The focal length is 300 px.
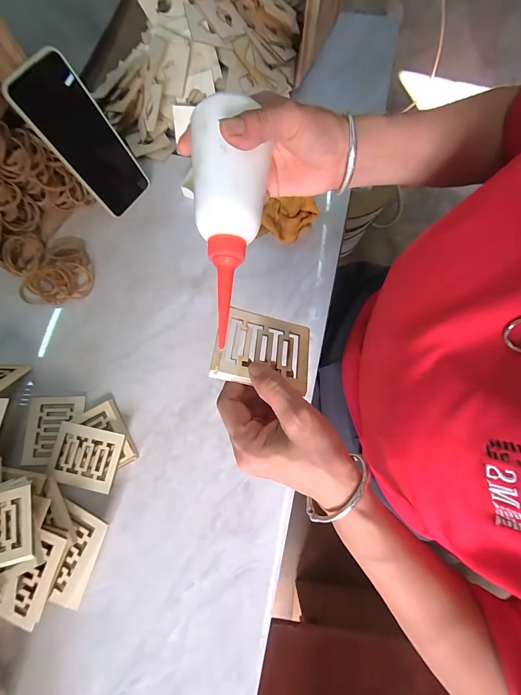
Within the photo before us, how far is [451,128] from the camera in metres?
0.261

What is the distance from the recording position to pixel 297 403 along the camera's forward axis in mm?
207

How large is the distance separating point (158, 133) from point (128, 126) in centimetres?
5.2

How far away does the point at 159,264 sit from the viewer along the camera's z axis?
0.430 meters

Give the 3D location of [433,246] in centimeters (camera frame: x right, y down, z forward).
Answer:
(13.6, -8.0, 23.5)

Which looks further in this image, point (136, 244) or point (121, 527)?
point (136, 244)

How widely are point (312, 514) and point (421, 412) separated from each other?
0.359ft

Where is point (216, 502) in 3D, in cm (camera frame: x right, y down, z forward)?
(-5.2, 18.2, 35.3)

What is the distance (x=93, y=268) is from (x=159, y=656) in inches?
18.64

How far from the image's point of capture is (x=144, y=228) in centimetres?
44.6

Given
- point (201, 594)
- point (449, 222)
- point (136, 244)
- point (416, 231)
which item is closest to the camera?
point (449, 222)

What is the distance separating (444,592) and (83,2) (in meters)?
1.384

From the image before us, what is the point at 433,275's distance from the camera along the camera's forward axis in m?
0.226

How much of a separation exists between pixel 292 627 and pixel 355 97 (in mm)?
944

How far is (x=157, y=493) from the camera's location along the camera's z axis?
0.356m

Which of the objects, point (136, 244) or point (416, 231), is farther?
point (416, 231)

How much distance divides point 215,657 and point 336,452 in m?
0.289

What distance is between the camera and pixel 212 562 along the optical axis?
1.105 ft

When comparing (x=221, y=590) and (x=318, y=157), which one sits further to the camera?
(x=221, y=590)

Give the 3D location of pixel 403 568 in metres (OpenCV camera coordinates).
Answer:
(0.097, 0.151, 0.204)

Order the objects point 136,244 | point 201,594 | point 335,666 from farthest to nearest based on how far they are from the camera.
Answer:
1. point 335,666
2. point 136,244
3. point 201,594

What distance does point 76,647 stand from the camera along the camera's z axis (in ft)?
1.021

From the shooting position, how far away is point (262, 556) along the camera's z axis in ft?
1.108
